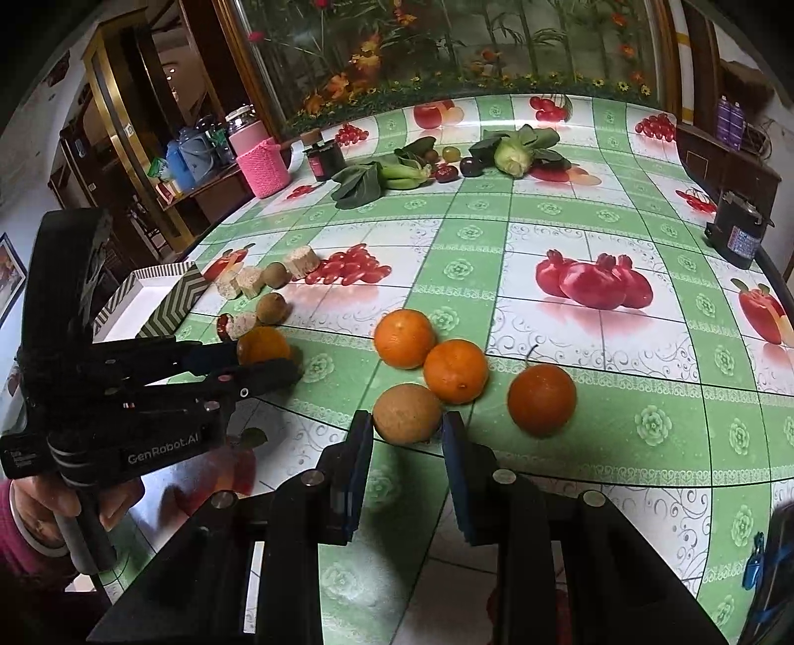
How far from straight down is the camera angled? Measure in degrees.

45

